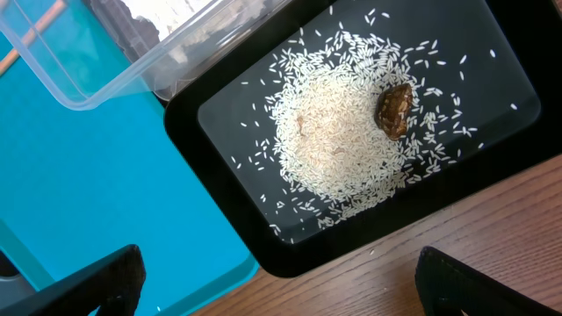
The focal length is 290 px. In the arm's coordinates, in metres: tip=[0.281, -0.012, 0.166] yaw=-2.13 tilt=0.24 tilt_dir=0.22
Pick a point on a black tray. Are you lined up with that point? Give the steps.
Black tray: pixel (520, 150)
Where the gripper would land: (312, 148)
Gap right in the picture ≈ 0.158 m
Gap up in the picture ≈ 0.009 m
Picture right, in the arm's axes = (cos(yaw), sin(yaw)) = (cos(-2.13), sin(-2.13)) = (-0.531, -0.848)
Picture up, in the arm's axes = (-sin(yaw), cos(yaw)) = (0.848, -0.531)
Move = gap right * picture right + gap up * picture up = 0.158 * (-0.531, -0.848) + 0.009 * (0.848, -0.531) = (-0.076, -0.139) m
Target = tip + move = (0.281, -0.012) + (-0.076, -0.139) = (0.205, -0.151) m
Distance to move = sqrt((-0.076)^2 + (-0.139)^2) = 0.158 m
Lined up (within 0.02 m)? 0.158 >= 0.02, so no
